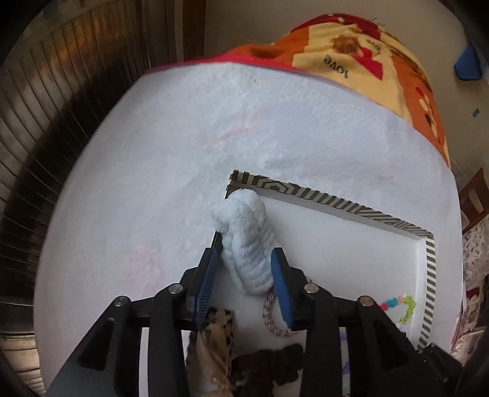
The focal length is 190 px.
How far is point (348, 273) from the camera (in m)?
0.180
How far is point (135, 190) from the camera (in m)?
0.184
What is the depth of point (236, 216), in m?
0.129
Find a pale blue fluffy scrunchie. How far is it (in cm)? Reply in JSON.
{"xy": [249, 238], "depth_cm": 13.1}
